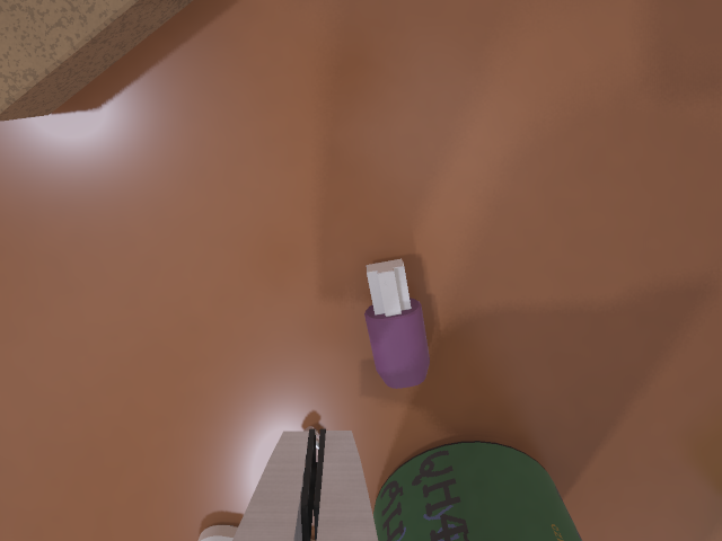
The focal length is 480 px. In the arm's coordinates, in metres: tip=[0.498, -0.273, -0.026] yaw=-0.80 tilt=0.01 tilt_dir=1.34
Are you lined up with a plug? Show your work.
Plug: at (396, 327)
Where the gripper would land: (325, 378)
Offset right in the image ≈ 0.024 m
Offset up in the image ≈ 0.029 m
Image right, in the arm's axes = (cos(yaw), sin(yaw)) = (cos(-0.80), sin(-0.80)) = (0.697, -0.717)
Image up, in the arm's axes = (-sin(yaw), cos(yaw)) = (0.717, 0.697)
Move = offset right × image right + offset up × image up = 0.024 × (0.697, -0.717) + 0.029 × (0.717, 0.697) = (0.038, 0.003) m
New position = tip + move = (0.498, -0.273) + (0.038, 0.003) = (0.536, -0.270) m
Length of the move = √(0.038² + 0.003²) = 0.038 m
Lined up (within 0.02 m)? 0.038 ≥ 0.02, so no
